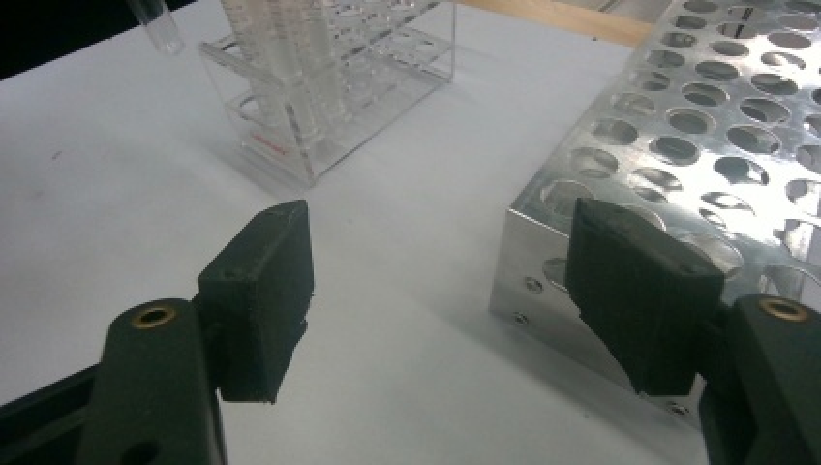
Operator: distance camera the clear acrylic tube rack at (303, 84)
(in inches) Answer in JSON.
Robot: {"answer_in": 9.0}
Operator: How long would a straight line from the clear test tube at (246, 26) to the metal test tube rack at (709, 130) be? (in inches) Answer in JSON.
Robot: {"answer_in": 8.7}
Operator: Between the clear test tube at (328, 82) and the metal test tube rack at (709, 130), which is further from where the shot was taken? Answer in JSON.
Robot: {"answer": "clear test tube"}
